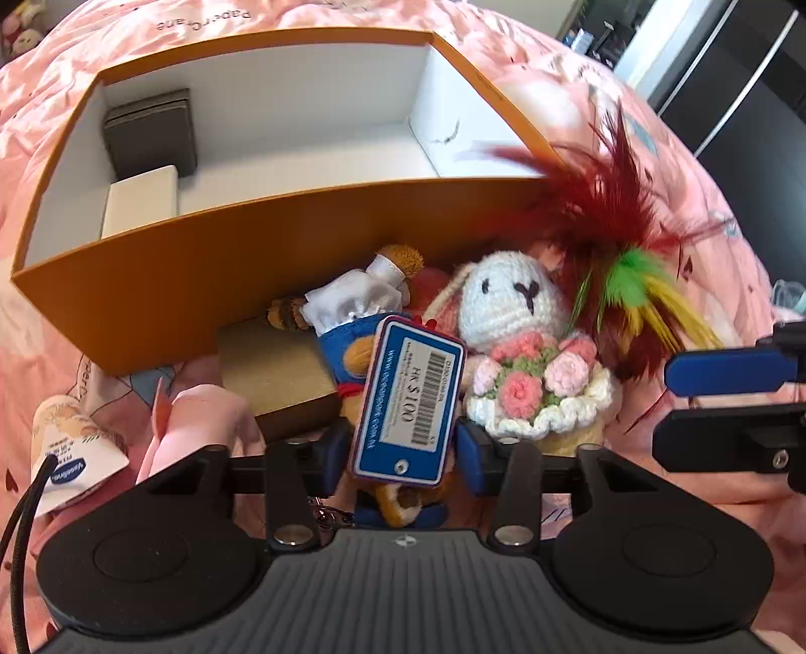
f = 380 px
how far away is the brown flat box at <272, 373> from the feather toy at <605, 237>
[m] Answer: 0.178 m
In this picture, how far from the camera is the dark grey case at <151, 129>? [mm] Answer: 214 mm
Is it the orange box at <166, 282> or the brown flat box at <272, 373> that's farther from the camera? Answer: the brown flat box
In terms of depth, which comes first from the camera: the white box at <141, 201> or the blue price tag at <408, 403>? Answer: the blue price tag
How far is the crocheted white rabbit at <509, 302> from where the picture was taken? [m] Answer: 0.162 m
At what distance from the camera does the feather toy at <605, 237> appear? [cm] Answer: 15.6 cm
